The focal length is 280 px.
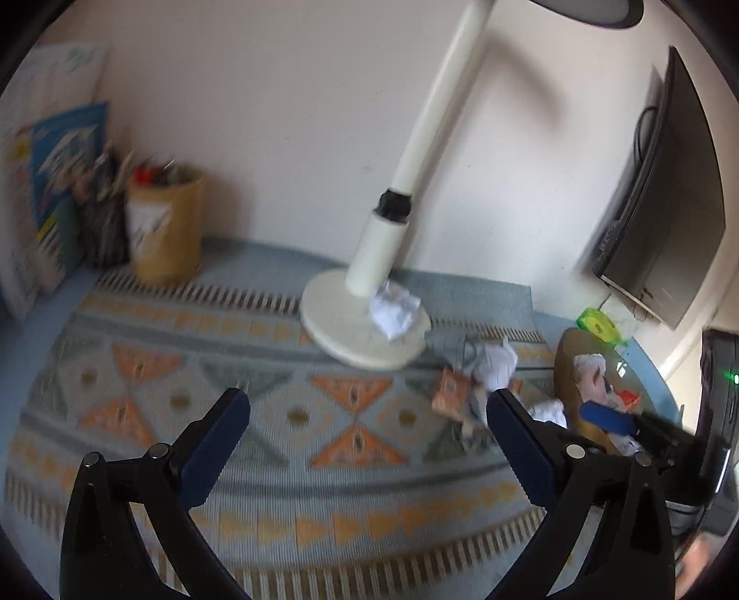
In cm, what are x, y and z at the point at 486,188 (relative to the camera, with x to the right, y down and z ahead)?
(16.7, -16.8, 34.8)

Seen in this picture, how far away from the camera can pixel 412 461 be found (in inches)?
8.28

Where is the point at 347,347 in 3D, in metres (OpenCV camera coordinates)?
(-0.018, 0.038, 0.271)

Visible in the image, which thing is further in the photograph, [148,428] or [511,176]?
[511,176]

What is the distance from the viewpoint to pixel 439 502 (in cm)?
18.5

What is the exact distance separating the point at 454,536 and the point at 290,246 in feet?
1.230

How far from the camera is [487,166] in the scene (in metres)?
0.328

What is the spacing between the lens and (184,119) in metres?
0.228

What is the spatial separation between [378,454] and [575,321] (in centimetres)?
64.2

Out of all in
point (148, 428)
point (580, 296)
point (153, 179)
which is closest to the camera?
point (148, 428)

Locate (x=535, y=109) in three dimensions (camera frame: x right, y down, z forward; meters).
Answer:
(0.235, -0.276, 0.269)

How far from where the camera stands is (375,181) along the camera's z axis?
0.326m

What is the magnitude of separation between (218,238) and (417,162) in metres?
0.268

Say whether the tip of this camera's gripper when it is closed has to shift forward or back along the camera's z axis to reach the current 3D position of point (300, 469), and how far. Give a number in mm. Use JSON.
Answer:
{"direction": "forward", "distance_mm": 49}

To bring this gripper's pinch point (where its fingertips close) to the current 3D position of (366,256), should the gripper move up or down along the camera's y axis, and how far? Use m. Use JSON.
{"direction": "up", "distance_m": 0.091}

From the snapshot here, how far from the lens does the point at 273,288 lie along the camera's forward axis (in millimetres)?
323

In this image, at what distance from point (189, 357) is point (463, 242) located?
0.384 metres

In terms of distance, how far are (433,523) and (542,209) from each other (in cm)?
45.1

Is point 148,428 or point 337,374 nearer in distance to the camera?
point 148,428

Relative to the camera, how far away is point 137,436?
0.471 ft

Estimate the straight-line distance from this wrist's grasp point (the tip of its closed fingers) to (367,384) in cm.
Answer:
13.6

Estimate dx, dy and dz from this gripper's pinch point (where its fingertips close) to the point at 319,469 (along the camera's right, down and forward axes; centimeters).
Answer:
(-3.5, 8.5, 5.4)

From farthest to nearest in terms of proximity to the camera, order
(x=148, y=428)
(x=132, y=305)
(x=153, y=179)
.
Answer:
(x=132, y=305) > (x=153, y=179) > (x=148, y=428)

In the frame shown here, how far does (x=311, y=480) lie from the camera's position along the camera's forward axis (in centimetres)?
17.5

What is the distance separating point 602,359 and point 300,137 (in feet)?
1.736

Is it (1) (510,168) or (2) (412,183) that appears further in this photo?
(1) (510,168)

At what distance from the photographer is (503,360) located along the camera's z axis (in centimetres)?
25.6
